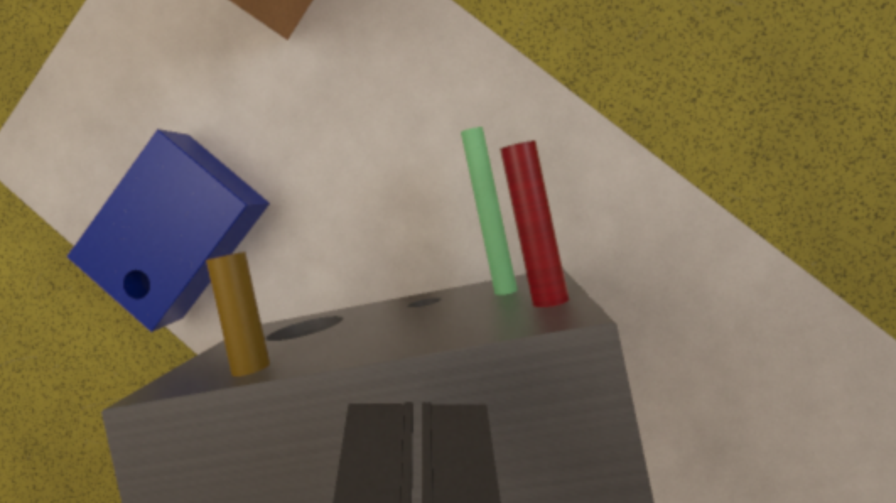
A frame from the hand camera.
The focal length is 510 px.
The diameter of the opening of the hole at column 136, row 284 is 15 millimeters.
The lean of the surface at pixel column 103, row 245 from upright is 90 deg.
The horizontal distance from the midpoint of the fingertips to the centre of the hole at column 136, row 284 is 151 millimeters.
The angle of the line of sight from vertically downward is 8 deg.
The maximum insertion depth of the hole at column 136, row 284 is 14 millimeters.
